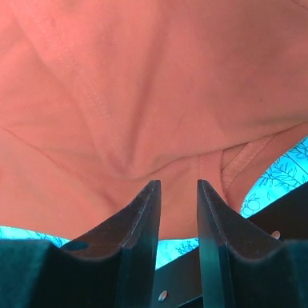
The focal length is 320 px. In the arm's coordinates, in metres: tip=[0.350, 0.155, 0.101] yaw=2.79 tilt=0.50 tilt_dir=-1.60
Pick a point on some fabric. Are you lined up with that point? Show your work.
Fabric: pixel (165, 55)
Going straight down, the gripper lands at: (200, 126)
Gap right in the picture ≈ -0.025 m
Gap up in the picture ≈ 0.050 m
Picture right, in the arm's axes = (cos(yaw), sin(yaw)) = (cos(2.79), sin(2.79)) = (-0.939, 0.344)
Picture up, in the arm's axes = (-sin(yaw), cos(yaw)) = (-0.344, -0.939)
Move = gap right × picture right + gap up × picture up = -0.025 × (-0.939, 0.344) + 0.050 × (-0.344, -0.939) = (0.006, -0.056) m
Target = tip + move = (0.350, 0.155) + (0.006, -0.056) = (0.356, 0.099) m
Length of the move = √(0.006² + (-0.056)²) = 0.056 m
Lined up (within 0.02 m)? 0.056 ≥ 0.02, so no
